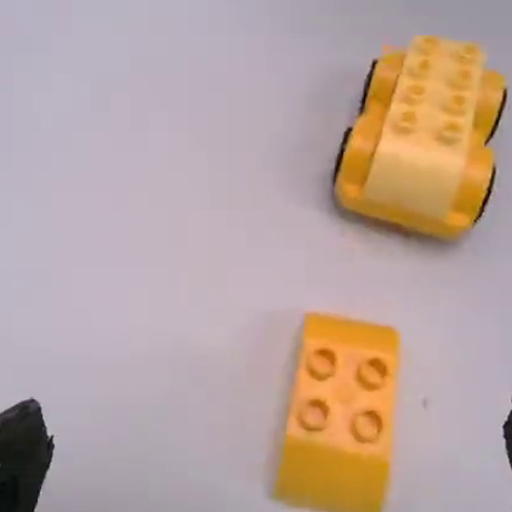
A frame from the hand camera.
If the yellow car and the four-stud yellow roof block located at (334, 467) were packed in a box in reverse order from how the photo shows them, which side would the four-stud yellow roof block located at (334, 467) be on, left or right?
Right
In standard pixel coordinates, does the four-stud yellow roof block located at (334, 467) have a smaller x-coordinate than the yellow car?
Yes
